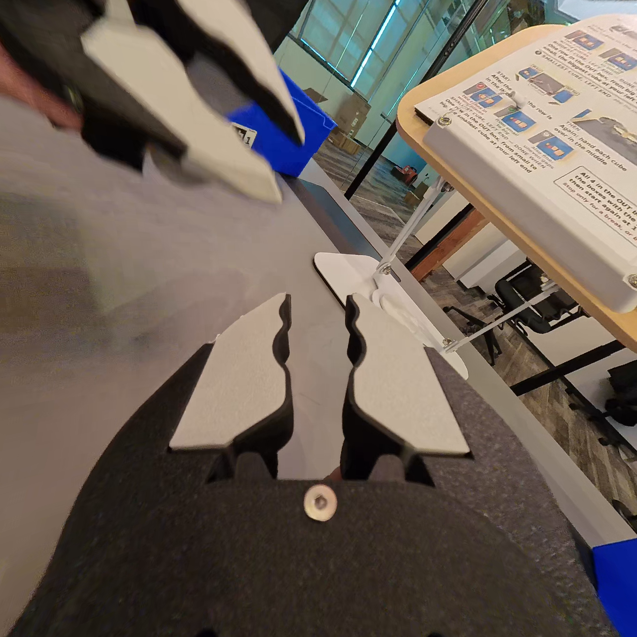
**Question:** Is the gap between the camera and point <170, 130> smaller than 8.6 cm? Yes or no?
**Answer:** no

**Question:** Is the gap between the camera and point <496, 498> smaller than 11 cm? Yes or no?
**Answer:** yes

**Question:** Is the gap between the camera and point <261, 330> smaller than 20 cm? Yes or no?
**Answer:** yes

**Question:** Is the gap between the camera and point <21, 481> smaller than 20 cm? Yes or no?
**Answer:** yes

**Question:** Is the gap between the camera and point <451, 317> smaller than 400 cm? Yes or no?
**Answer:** yes

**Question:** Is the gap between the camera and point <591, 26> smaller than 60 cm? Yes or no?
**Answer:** yes

